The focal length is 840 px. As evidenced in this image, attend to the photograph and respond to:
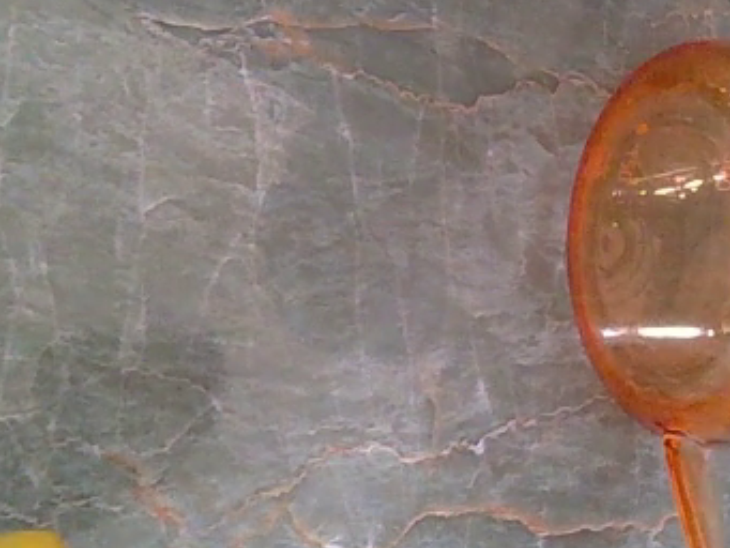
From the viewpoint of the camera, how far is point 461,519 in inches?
7.44

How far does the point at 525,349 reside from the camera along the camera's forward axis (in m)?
0.196

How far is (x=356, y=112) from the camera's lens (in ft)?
0.566

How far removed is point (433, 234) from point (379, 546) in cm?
6.7

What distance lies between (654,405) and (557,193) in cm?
5.5

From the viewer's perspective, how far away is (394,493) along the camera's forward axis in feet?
0.590

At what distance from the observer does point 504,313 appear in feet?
0.633

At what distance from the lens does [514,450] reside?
0.196 metres

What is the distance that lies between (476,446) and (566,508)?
0.034 m

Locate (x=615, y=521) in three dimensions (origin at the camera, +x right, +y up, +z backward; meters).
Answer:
(0.065, -0.064, -0.213)

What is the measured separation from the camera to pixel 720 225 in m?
0.163

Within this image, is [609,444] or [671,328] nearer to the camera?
[671,328]

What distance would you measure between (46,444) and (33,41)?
66 mm

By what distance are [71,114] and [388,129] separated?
61mm

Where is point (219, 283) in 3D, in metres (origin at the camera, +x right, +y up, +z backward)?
(-0.026, -0.002, -0.160)

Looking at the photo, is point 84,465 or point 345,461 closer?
point 84,465

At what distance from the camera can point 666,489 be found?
0.222 m

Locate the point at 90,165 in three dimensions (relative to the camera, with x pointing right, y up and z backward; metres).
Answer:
(-0.046, 0.018, -0.149)

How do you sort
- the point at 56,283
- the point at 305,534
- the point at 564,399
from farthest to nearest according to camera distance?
the point at 564,399
the point at 305,534
the point at 56,283

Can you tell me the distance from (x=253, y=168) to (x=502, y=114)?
6.2cm

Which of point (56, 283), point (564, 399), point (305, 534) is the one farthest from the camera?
point (564, 399)

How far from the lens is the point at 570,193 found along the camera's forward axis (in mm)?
202
